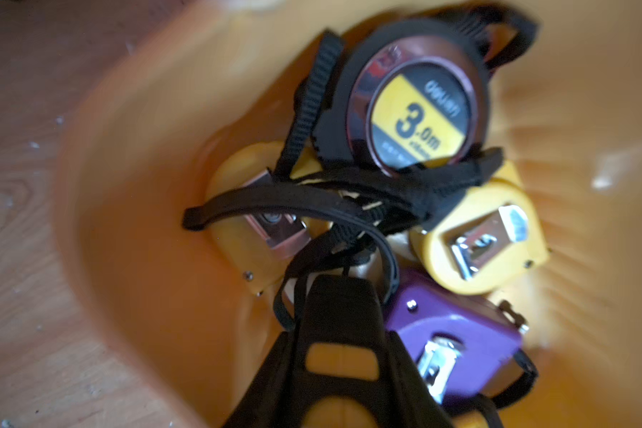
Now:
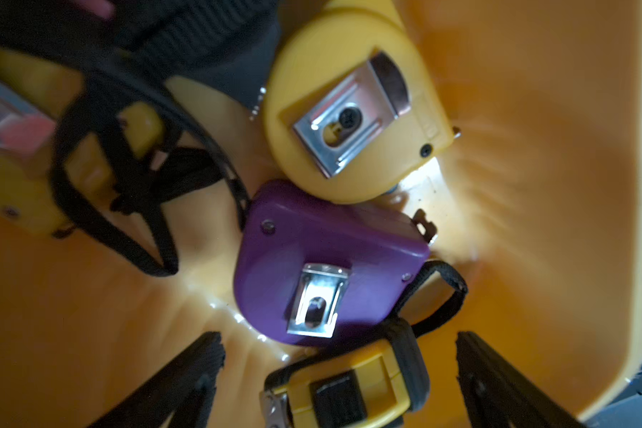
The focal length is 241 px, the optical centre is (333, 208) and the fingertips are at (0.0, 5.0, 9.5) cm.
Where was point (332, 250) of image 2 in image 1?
[453, 330]
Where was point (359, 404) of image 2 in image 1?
out of view
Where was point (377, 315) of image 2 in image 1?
[475, 386]
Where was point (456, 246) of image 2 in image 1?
[530, 333]
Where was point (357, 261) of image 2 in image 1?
[470, 341]
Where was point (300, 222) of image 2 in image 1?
[434, 305]
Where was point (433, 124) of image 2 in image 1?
[536, 248]
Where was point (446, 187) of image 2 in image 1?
[528, 285]
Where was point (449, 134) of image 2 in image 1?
[546, 255]
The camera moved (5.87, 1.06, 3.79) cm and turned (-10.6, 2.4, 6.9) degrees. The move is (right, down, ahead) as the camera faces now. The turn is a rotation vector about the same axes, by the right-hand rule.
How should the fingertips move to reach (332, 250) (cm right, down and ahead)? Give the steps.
Match in image 1: (453, 330)
Lens distortion: small
Corrected for the turn = (453, 330) rotated by (10.6, -2.4, -6.9) degrees = (443, 264)
Disparity in x = 443 - 332 = 111 px
Pixels from centre = 443 - 333 = 110 px
Depth = (focal length * move right - pixels from centre * move ahead) / disparity = (241 * 5.87 - 110 * 3.79) / 111 = (1414.67 - 416.9) / 111 = 997.77 / 111 = 9.0 cm
Right of the camera = (x - centre x) * depth / focal length = (332 - 333) * 9.0 / 241 = 0.0 cm
Down from the camera = (y - centre y) * depth / focal length = (250 - 208) * 9.0 / 241 = 1.6 cm
From the fingertips = (right, down, depth) - fingertips = (0.0, 1.6, 9.0) - (0.0, 5.0, 9.5) = (0.0, -3.4, -0.5) cm
Between the fingers? no
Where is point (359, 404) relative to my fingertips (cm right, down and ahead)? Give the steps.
Match in image 1: out of view, so can't triangulate
Depth by eye ≈ 9.4 cm
Right of the camera ≈ 1.0 cm
Down from the camera ≈ 7.2 cm
From the fingertips = (right, down, depth) - fingertips = (1.0, 7.2, 9.4) - (0.0, 5.0, 9.5) = (1.0, 2.2, -0.1) cm
Between the fingers? no
